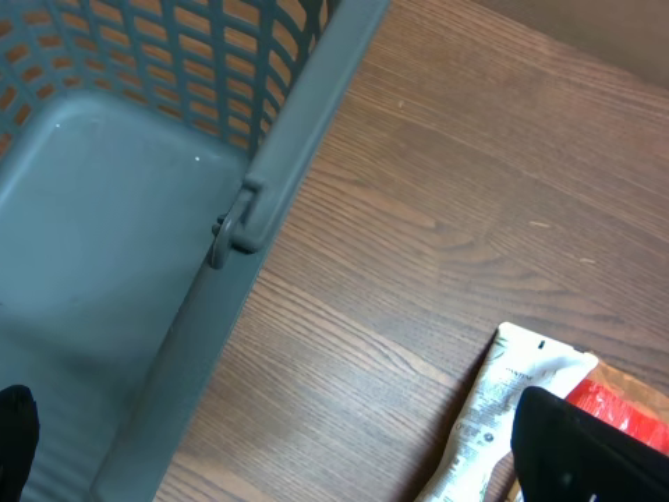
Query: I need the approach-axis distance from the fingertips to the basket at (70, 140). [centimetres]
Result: 35.0 centimeters
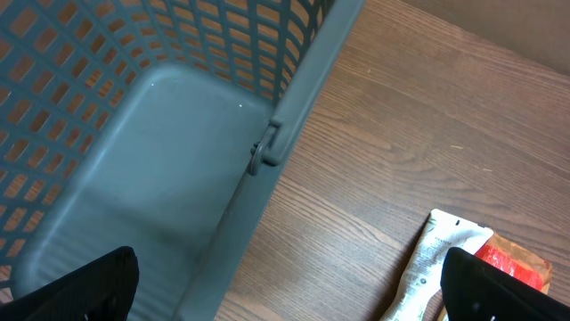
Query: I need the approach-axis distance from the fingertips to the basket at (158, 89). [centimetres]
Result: 35.5 centimeters
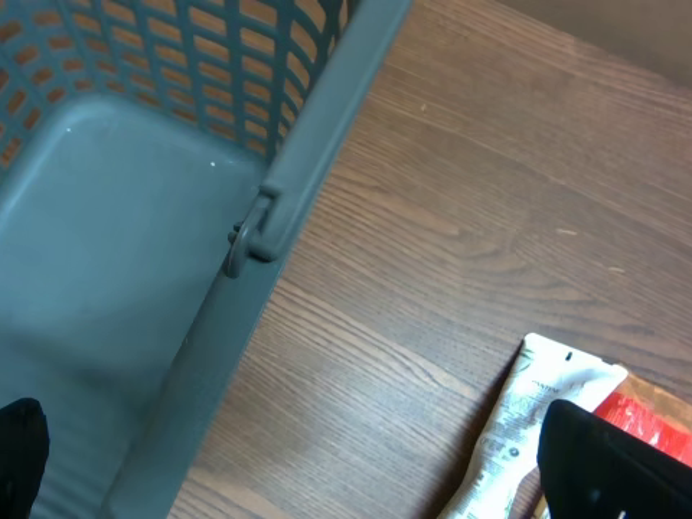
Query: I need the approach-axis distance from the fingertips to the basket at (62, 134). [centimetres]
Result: 35.5 centimeters
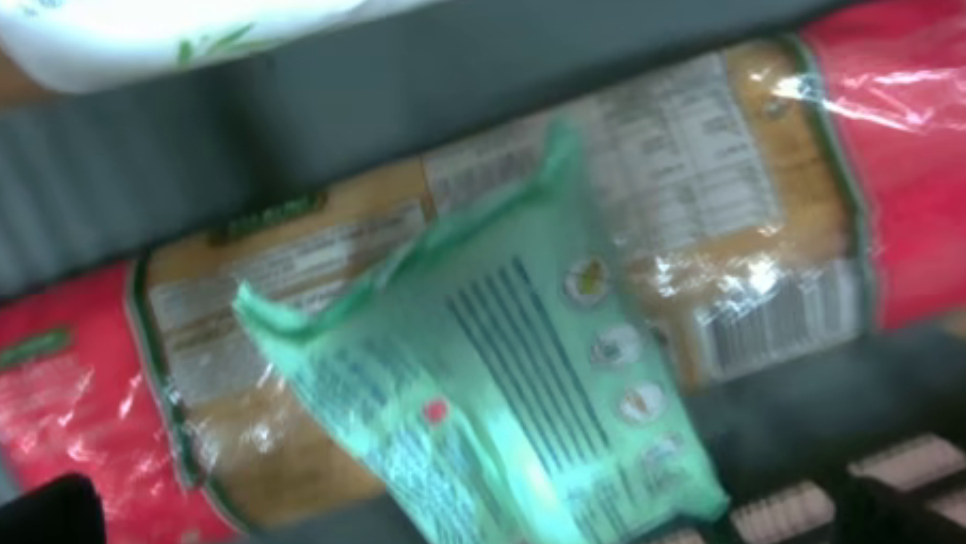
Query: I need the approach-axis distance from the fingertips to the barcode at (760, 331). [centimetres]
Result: 8.9 centimeters
